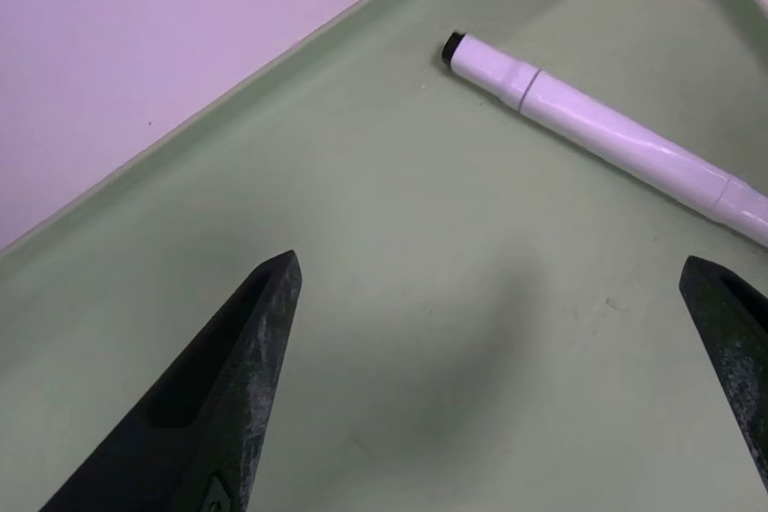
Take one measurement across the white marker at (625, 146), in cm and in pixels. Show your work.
Physical size ≈ 1.6 cm
Opposite edges: (615, 165), (638, 124)
Apparent size = √((638 - 615)² + (165 - 124)²) = 47 px
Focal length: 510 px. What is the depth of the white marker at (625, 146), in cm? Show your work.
Distance from the camera = focal length × physical size / apparent size = 510 × 1.6 / 47 = 17.4 cm
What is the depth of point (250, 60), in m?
0.216
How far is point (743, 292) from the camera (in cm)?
10.1
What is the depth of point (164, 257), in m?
0.211
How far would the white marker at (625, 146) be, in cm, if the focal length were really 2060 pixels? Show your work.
Distance from the camera = focal length × physical size / apparent size = 2060 × 1.6 / 47 = 70.1 cm
